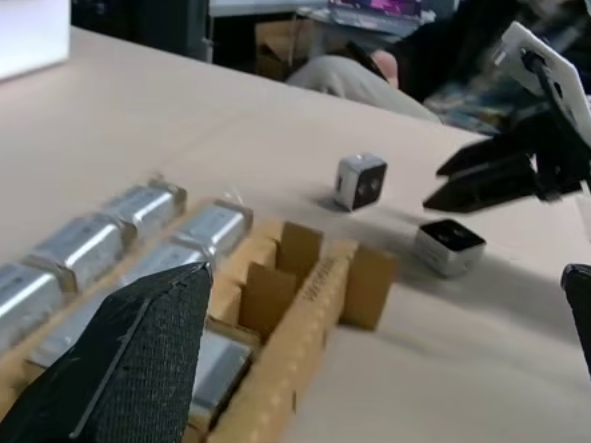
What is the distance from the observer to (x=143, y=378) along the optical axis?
0.072 meters

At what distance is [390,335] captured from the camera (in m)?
0.291

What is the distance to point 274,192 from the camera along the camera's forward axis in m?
0.438

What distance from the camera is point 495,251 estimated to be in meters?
0.389

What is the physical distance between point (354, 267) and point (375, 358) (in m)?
0.051

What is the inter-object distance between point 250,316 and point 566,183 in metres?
0.222

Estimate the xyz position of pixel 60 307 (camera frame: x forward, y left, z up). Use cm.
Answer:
(23.4, 10.1, -3.7)

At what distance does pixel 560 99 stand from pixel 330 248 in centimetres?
16.0

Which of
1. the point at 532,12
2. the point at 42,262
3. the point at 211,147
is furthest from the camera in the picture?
the point at 532,12

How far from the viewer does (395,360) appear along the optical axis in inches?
10.76

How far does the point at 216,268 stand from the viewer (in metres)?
0.271

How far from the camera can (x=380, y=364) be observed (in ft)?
0.884

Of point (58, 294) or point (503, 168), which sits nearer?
point (58, 294)

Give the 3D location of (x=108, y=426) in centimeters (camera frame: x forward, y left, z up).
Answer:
(6.1, 2.1, -2.4)

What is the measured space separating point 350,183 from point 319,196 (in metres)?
0.036

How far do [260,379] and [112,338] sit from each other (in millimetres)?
147

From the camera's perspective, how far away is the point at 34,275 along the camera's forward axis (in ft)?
0.746

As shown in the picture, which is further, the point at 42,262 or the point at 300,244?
the point at 300,244

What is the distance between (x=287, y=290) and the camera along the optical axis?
0.259 m

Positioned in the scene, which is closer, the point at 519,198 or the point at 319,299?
the point at 319,299

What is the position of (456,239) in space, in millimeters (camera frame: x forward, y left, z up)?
(356, -111, -13)

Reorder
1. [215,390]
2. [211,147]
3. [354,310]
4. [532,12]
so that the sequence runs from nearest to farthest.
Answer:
[215,390], [354,310], [211,147], [532,12]

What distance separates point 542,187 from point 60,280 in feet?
0.948
